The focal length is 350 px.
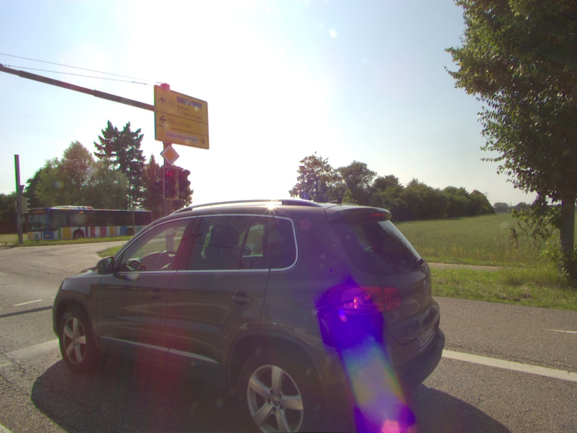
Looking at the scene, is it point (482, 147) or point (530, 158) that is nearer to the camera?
point (530, 158)

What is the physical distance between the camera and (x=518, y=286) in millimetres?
7671

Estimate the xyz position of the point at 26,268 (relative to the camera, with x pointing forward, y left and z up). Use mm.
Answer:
(12707, 8931, -1720)

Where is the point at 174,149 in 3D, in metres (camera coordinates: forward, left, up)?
(14.47, 4.51, 2.53)

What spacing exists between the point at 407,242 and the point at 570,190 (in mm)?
7314

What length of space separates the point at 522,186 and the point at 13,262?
720 inches

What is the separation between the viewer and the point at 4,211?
65.1 m

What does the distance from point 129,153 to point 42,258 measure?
167 feet

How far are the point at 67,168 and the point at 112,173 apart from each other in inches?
231

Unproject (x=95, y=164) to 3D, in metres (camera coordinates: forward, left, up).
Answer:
(46.71, 24.42, 6.25)

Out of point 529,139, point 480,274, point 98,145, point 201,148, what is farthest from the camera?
point 98,145

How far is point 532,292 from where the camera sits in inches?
279

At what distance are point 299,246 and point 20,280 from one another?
10.6 meters

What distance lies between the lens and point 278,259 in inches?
102

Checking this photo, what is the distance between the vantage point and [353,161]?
50.8 m

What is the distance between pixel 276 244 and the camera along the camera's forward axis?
101 inches

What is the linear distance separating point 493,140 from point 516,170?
92 cm

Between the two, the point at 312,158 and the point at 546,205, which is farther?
the point at 312,158

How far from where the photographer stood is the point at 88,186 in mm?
47032

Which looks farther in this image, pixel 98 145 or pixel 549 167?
pixel 98 145

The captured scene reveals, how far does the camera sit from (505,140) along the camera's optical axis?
8803mm

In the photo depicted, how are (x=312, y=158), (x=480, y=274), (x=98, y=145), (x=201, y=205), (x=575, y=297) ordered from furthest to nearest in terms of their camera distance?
1. (x=312, y=158)
2. (x=98, y=145)
3. (x=480, y=274)
4. (x=575, y=297)
5. (x=201, y=205)

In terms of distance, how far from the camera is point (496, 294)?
7.01 m
